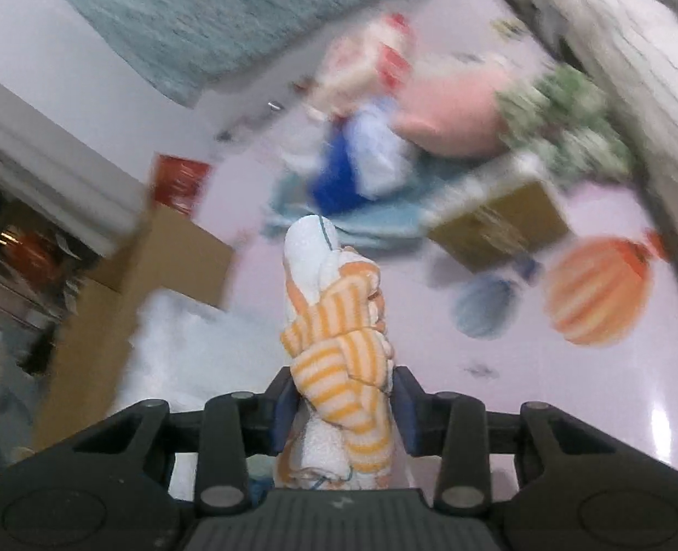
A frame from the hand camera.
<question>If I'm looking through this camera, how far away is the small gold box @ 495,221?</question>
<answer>approximately 20.8 cm</answer>
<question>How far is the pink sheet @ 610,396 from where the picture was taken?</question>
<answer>approximately 15.9 cm</answer>
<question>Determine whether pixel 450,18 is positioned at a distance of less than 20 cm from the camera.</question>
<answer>no</answer>
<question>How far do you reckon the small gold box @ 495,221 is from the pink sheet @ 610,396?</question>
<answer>approximately 10.9 cm</answer>
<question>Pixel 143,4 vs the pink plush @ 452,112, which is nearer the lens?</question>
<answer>the pink plush @ 452,112</answer>
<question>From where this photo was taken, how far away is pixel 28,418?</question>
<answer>approximately 200.0 cm</answer>
